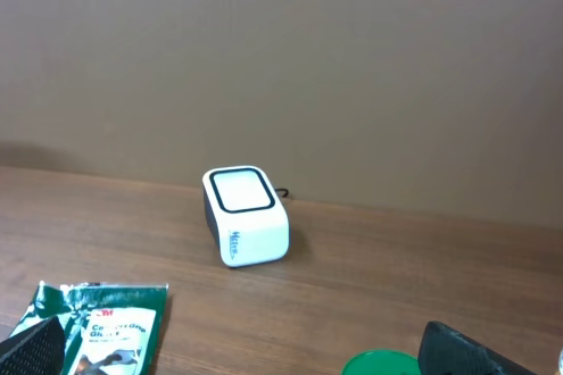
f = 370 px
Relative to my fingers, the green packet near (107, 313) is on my left.
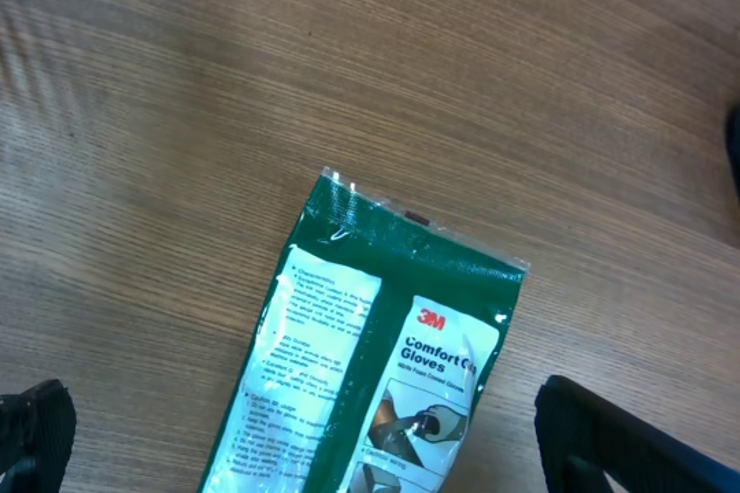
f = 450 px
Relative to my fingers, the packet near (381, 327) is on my right.
